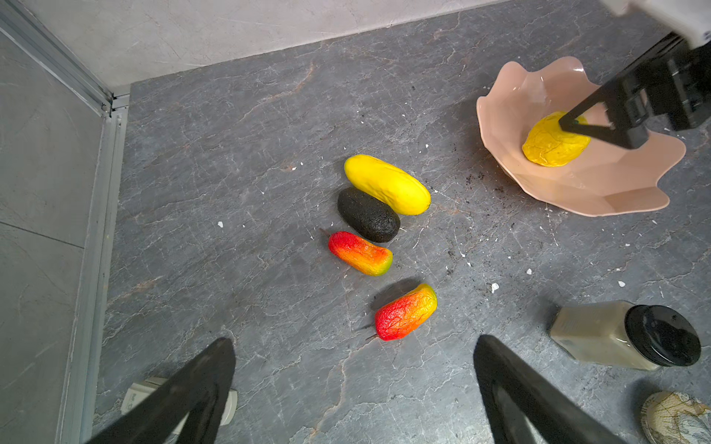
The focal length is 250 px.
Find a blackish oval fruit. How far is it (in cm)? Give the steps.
Position in the image: (369, 215)
Opposite edges: (338, 200), (397, 232)
Apparent span = √((397 − 338)² + (232 − 200)²) = 67 px
Actual span ≈ 8.7 cm
Depth = focal length × actual span ÷ apparent span = 250 × 8.7 ÷ 67 = 32.5 cm
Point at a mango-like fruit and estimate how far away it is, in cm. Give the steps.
Position in the image: (403, 315)
Opposite edges: (376, 331), (436, 296)
Apparent span = √((436 − 376)² + (331 − 296)²) = 69 px
Actual span ≈ 7.7 cm
Depth = focal length × actual span ÷ apparent span = 250 × 7.7 ÷ 69 = 27.9 cm
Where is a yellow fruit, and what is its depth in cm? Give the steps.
Position in the image: (376, 178)
Opposite edges: (347, 159), (427, 208)
Apparent span = √((427 − 347)² + (208 − 159)²) = 94 px
Actual span ≈ 12.5 cm
Depth = focal length × actual span ÷ apparent span = 250 × 12.5 ÷ 94 = 33.2 cm
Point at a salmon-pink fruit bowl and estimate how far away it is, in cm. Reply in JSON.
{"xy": [606, 184], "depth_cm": 35.1}
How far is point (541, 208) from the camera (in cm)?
35.3
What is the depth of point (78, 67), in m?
0.43
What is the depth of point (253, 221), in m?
0.36
